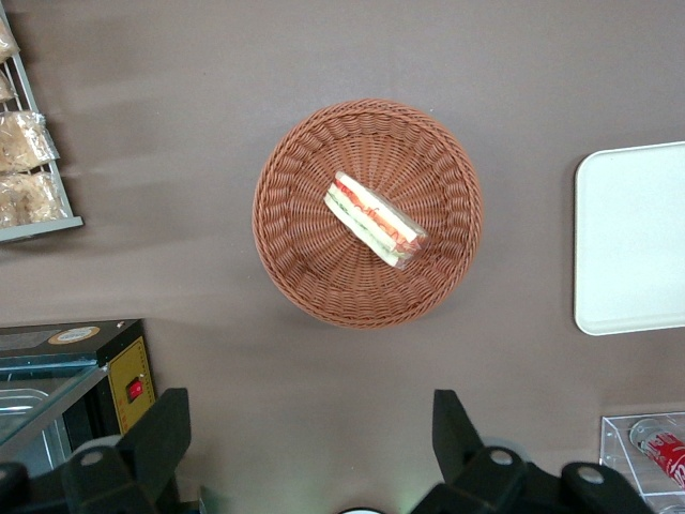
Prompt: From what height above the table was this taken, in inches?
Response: 23.0 inches

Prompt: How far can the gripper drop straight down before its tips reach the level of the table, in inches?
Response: 17.2 inches

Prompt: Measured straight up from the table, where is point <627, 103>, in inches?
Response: 0.0 inches

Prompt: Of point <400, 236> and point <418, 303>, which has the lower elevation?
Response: point <418, 303>

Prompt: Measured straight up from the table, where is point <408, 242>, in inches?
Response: 5.0 inches

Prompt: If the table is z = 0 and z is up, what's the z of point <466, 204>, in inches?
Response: 2.0 inches

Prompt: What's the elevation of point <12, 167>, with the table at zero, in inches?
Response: 1.7 inches

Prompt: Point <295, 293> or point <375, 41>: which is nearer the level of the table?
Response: point <375, 41>

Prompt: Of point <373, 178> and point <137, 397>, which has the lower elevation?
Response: point <373, 178>

